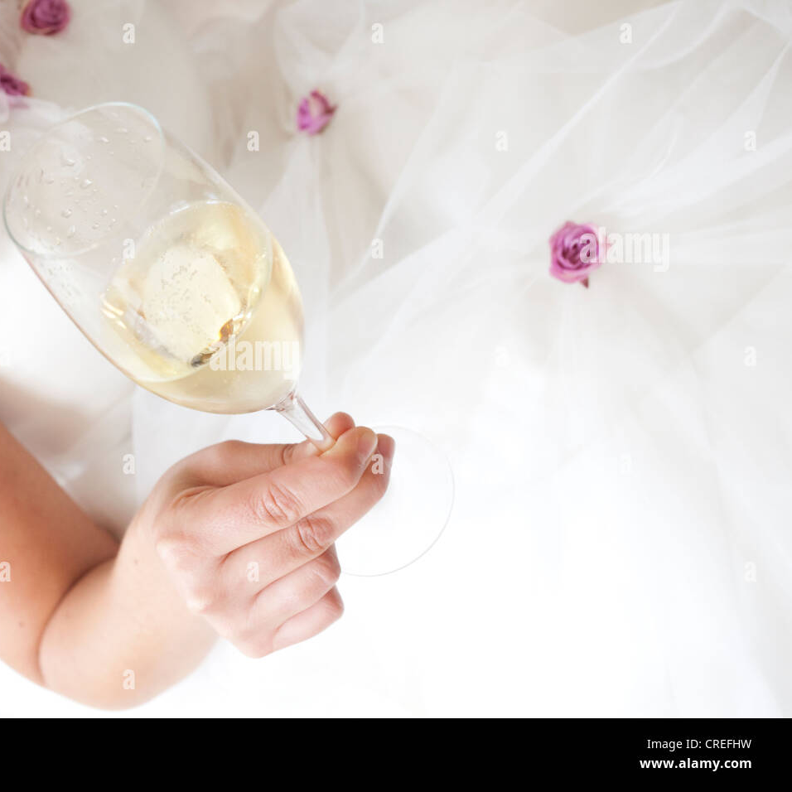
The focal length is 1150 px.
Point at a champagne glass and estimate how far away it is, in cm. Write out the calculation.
Position in the image: (194, 297)
Edge pixels: (39, 138), (430, 545)
Size in the image = √((430 - 39)² + (545 - 138)²) = 564 px
True size ≈ 19.5 cm
Depth = focal length · true size / size in the image = 1150 · 19.5 / 564 = 39.8 cm
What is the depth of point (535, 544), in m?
0.525
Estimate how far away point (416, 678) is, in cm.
56.1
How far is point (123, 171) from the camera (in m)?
0.389
